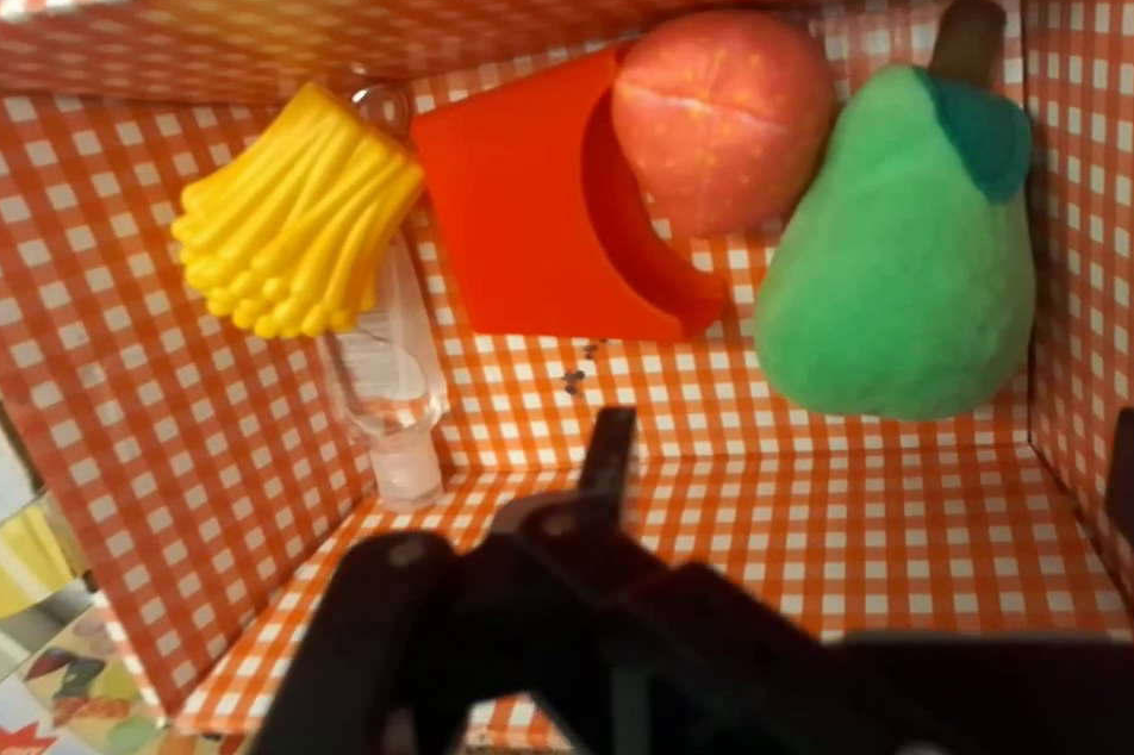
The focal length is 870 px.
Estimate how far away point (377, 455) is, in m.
0.275
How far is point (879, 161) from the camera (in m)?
0.187
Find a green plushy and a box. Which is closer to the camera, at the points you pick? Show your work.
Green plushy: at (898, 286), depth ≈ 18.0 cm
Box: at (888, 524), depth ≈ 23.9 cm
Comparison: 18.0 < 23.9
Closer: green plushy
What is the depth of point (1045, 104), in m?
0.204
